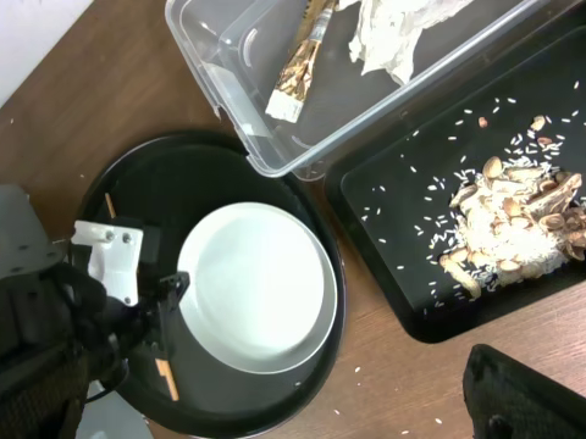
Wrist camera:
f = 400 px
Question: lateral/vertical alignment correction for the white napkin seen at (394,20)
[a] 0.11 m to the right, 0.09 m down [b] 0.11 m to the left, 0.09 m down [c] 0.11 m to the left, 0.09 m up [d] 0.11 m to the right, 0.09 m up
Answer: d

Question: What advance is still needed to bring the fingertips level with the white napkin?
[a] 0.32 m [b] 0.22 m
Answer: a

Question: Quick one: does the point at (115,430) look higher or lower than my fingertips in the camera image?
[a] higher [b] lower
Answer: b

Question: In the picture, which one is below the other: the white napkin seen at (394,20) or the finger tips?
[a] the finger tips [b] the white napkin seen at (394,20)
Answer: a

